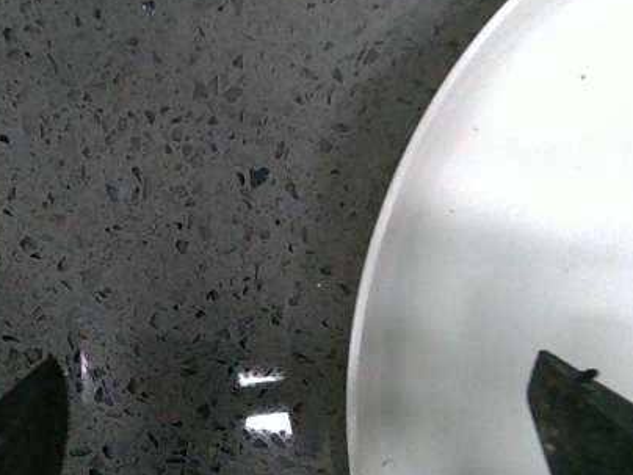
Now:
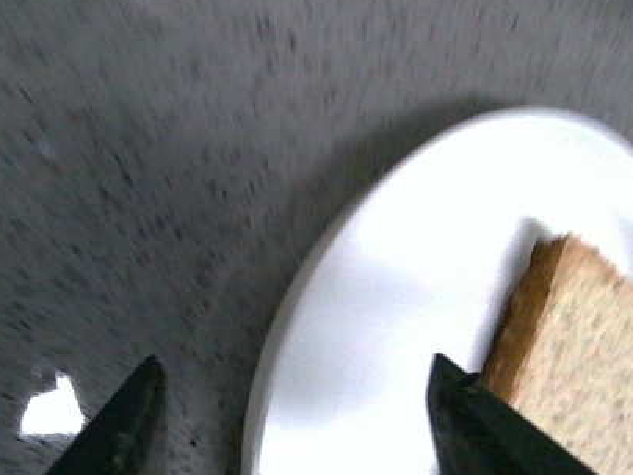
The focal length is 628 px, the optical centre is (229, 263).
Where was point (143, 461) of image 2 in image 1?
on the gripper
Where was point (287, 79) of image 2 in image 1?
out of view
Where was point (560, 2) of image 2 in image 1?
out of view
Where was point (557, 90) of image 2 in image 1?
out of view
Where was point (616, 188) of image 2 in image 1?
out of view
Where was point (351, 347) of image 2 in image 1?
out of view
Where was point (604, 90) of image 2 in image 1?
out of view
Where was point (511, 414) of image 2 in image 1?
on the gripper
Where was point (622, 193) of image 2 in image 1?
out of view
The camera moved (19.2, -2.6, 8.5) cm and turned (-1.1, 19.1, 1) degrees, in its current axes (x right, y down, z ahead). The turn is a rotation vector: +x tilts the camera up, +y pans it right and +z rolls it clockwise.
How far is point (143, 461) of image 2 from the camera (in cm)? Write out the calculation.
Same point in image 1: it moves with the camera, so can't triangulate
Estimated depth ≈ 8.1 cm
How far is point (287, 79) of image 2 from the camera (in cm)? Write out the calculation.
Same point in image 1: out of view, so can't triangulate
Estimated depth ≈ 15.6 cm
